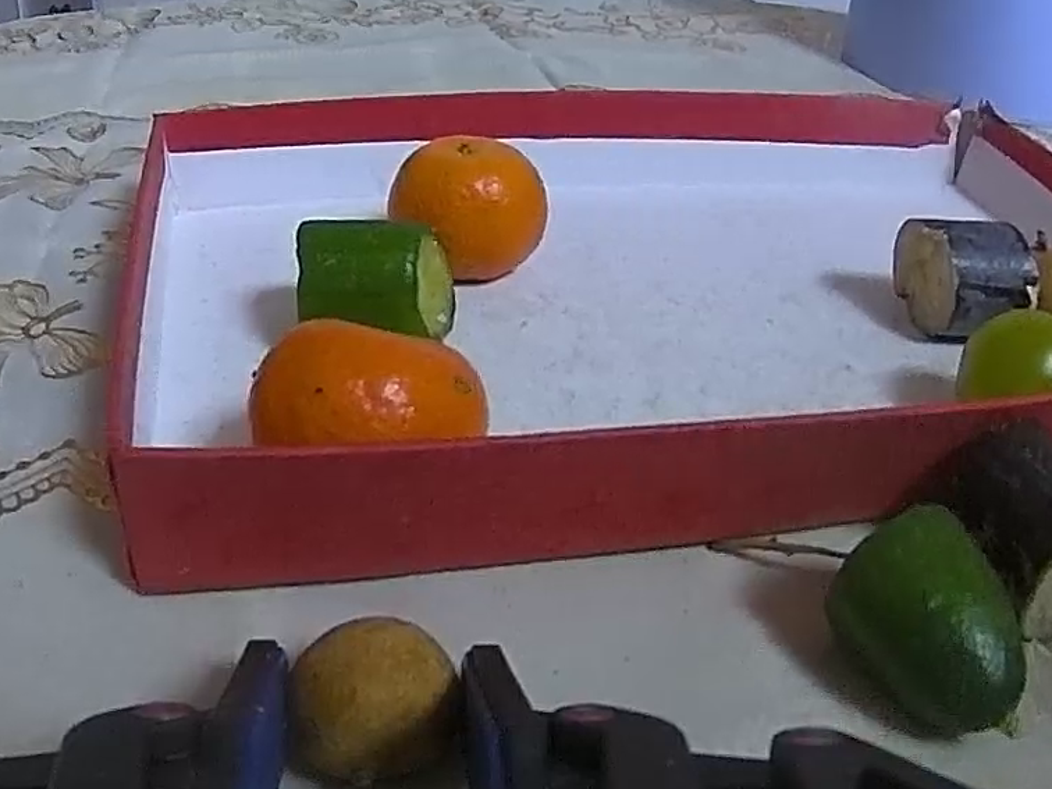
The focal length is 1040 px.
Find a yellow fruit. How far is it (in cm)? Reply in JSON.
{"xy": [375, 685], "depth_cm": 14.1}
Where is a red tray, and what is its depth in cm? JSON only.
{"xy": [722, 390], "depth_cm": 25.0}
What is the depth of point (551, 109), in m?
0.339
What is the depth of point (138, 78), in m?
0.470
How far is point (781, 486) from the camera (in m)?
0.193
